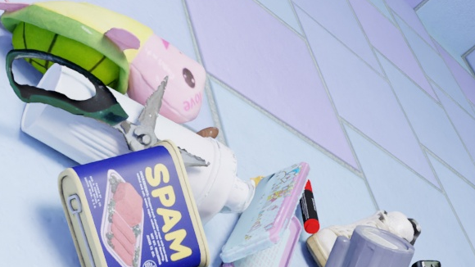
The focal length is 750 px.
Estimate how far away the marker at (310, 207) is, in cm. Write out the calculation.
Edges: (306, 180), (316, 232)
Actual span across the line of sight ~ 7.2 cm
Span in the image = sqrt((316 - 306)**2 + (232 - 180)**2) = 53 px
Distance = focal length * actual span / span in the image = 750 * 7.2 / 53 = 101.9 cm
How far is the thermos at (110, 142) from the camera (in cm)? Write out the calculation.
Edges: (27, 102), (246, 207)
Actual span across the line of sight ~ 23.7 cm
Span in the image = sqrt((246 - 27)**2 + (207 - 102)**2) = 243 px
Distance = focal length * actual span / span in the image = 750 * 23.7 / 243 = 73.1 cm
